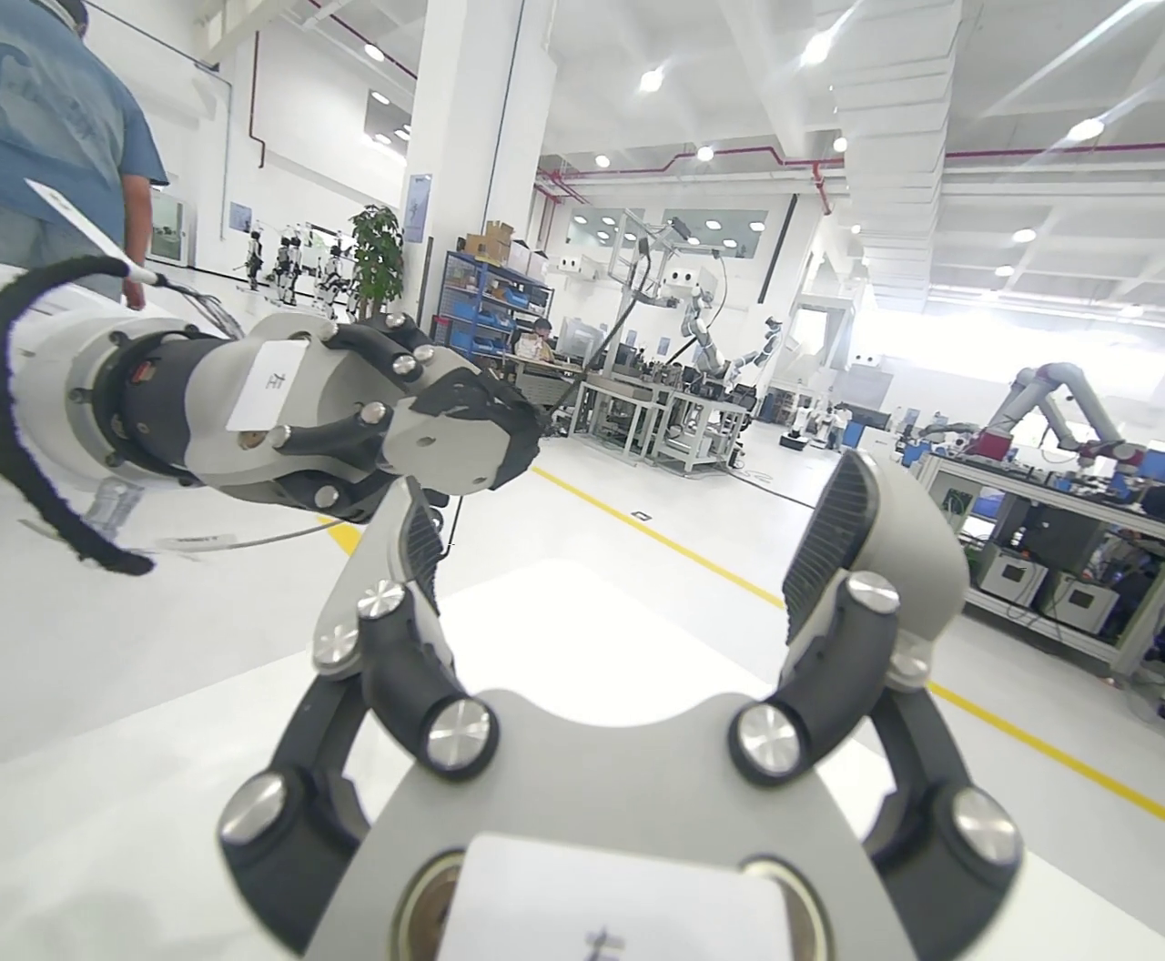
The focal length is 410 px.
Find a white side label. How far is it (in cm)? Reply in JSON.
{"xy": [265, 387], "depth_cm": 15.1}
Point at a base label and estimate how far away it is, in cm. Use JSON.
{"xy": [601, 895], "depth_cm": 4.2}
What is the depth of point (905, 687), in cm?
6.8
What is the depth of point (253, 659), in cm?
107.2
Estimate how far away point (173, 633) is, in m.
1.08
